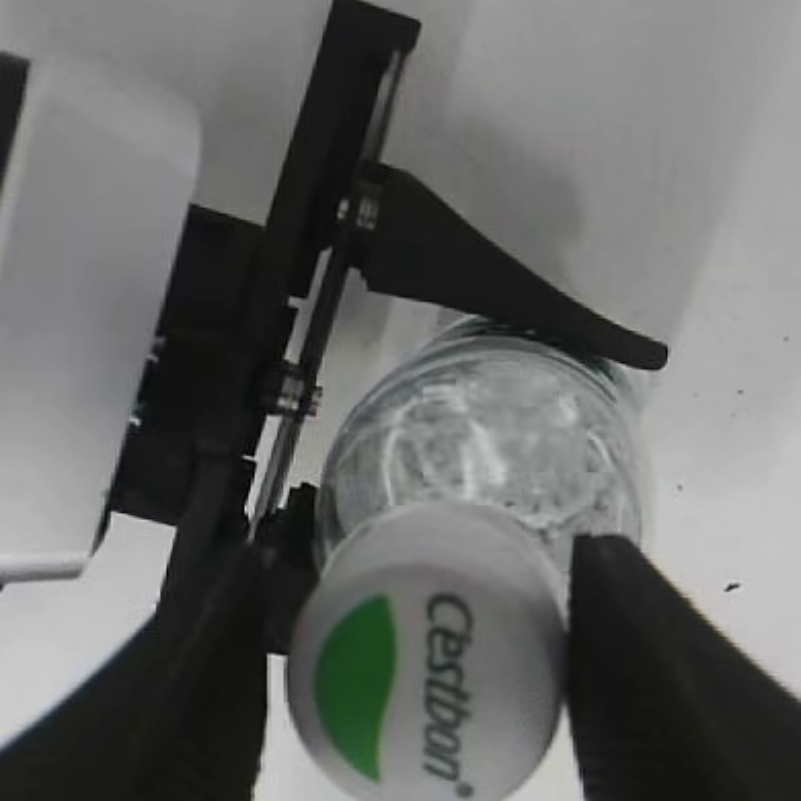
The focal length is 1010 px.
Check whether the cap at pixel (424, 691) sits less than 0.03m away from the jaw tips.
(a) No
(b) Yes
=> b
